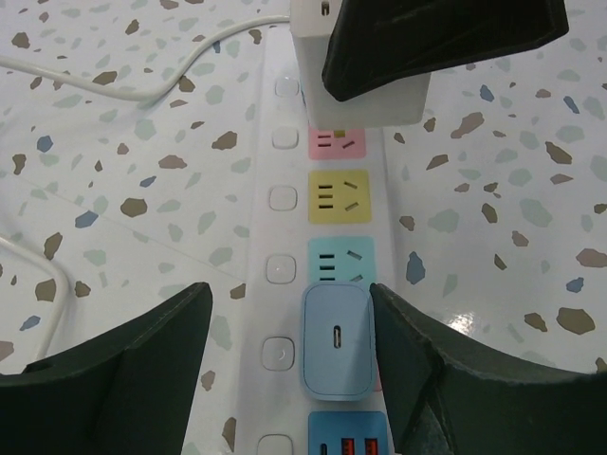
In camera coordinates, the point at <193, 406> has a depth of 194 mm.
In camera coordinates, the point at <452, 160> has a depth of 246 mm.
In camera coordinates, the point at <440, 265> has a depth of 217 mm.
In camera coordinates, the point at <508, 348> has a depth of 196 mm.
